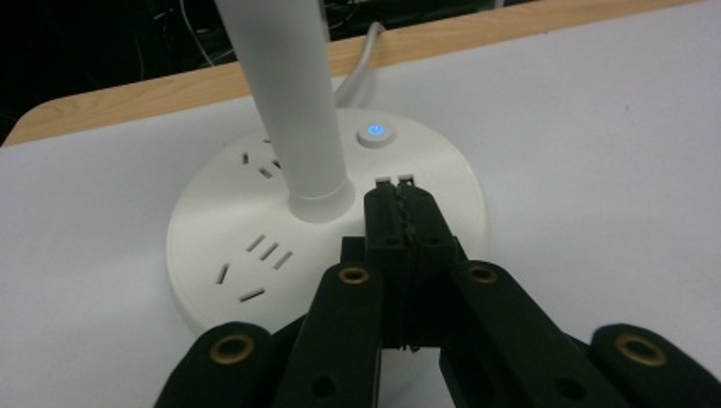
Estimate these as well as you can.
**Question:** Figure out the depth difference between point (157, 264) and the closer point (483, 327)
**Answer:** The gap is 10.1 cm.

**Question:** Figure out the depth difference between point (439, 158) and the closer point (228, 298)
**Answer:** The gap is 3.2 cm.

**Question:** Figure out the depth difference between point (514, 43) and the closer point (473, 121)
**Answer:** The gap is 5.2 cm.

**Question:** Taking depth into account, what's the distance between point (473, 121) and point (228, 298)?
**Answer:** 15.7 cm or so.

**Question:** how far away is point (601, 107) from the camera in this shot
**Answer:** 20.2 cm, roughly.

